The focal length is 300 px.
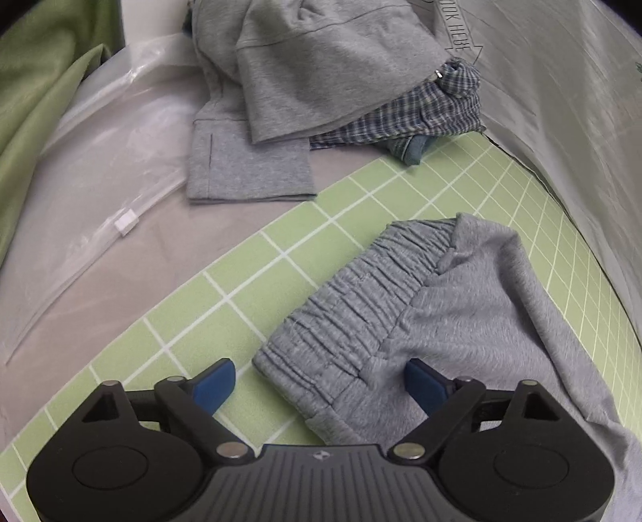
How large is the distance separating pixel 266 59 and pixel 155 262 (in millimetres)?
167

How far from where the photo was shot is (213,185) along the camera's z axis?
0.19 m

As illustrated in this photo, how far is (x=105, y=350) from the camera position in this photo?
0.14m

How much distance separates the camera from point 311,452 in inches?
2.39

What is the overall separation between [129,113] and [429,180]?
30.1cm

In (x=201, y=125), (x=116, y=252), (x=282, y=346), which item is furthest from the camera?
(x=201, y=125)

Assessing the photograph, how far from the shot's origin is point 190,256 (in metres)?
0.17

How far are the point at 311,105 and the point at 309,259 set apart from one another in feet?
0.41

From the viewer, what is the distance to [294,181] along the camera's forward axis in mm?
212

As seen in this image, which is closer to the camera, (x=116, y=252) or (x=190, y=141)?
(x=116, y=252)

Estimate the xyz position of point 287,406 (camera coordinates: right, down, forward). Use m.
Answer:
(-0.019, 0.061, 0.153)

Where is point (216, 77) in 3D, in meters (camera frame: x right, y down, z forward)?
(-0.097, -0.198, 0.210)

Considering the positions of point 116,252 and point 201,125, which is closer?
point 116,252

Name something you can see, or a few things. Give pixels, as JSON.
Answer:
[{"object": "pale sheet", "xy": [562, 80]}]

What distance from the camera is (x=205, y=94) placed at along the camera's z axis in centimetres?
23.0

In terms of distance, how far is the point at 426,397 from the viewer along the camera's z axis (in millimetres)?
120

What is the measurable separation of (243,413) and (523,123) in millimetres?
494

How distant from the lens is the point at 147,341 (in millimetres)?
147
